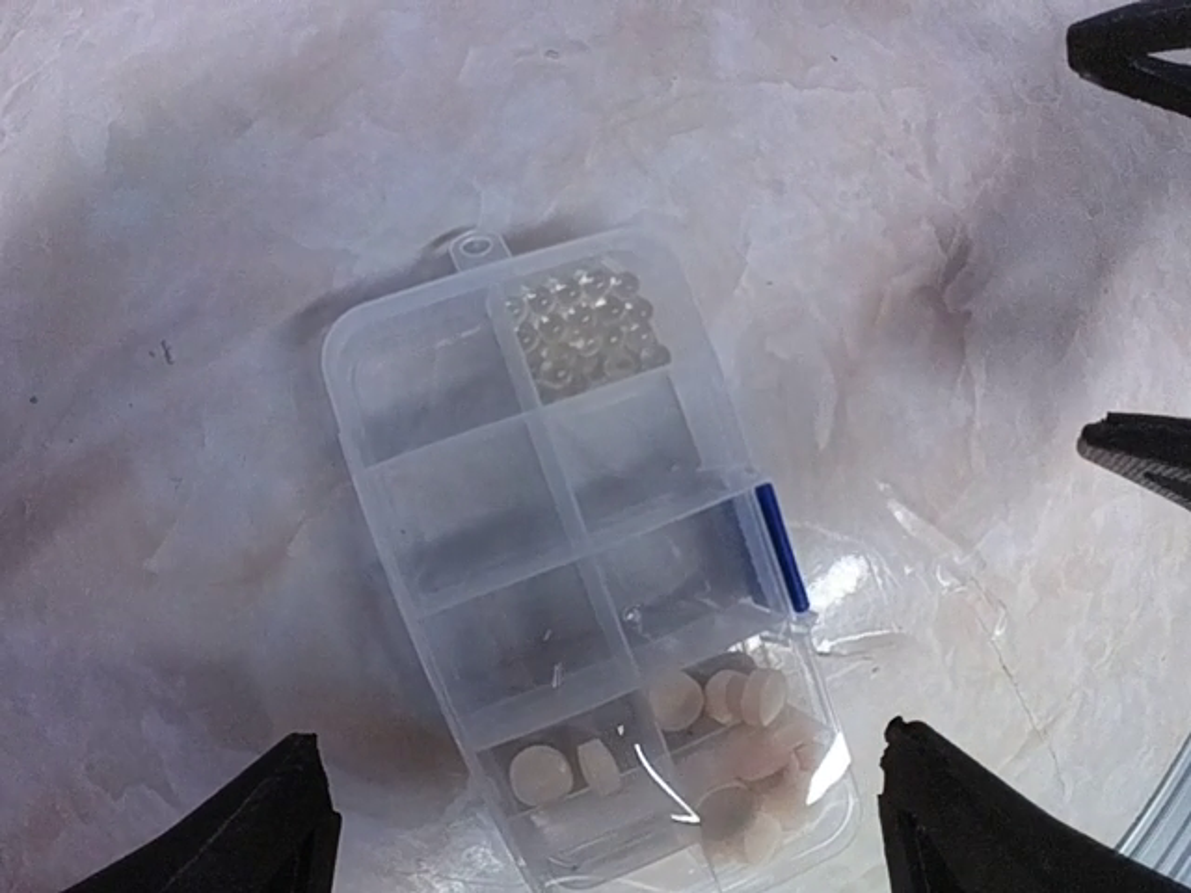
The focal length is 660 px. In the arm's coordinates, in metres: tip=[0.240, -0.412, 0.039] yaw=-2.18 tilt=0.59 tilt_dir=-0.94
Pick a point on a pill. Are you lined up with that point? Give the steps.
Pill: pixel (540, 771)
Going straight down, the gripper lands at: (573, 717)
Gap right in the image ≈ -0.006 m
Gap up in the image ≈ -0.012 m
Image right, in the arm's axes = (cos(yaw), sin(yaw)) = (cos(-2.18), sin(-2.18)) = (-0.572, -0.820)
Image up, in the arm's axes = (-sin(yaw), cos(yaw)) = (0.820, -0.572)
Move = gap right × image right + gap up × image up = -0.006 × (-0.572, -0.820) + (-0.012) × (0.820, -0.572) = (-0.006, 0.012) m
New position = tip + move = (0.240, -0.412) + (-0.006, 0.012) = (0.234, -0.400) m
Distance to move = √((-0.006)² + 0.012²) = 0.013 m
Lined up (within 0.02 m)? 0.013 < 0.02, so yes
